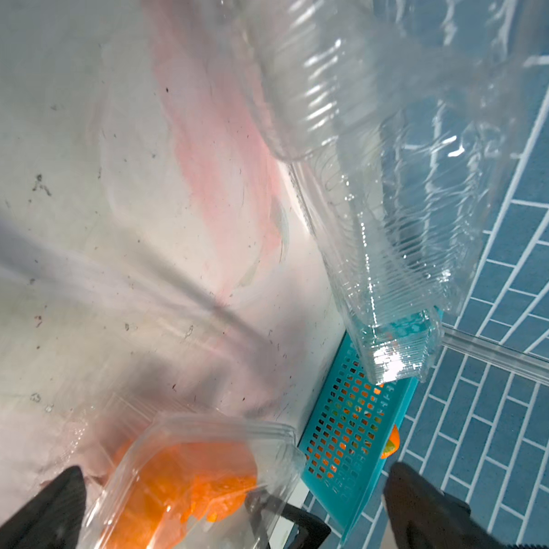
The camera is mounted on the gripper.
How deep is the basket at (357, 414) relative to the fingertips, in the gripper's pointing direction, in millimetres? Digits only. 249
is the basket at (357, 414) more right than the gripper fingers Yes
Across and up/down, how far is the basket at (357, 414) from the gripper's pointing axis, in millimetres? right: 169, then down: 251
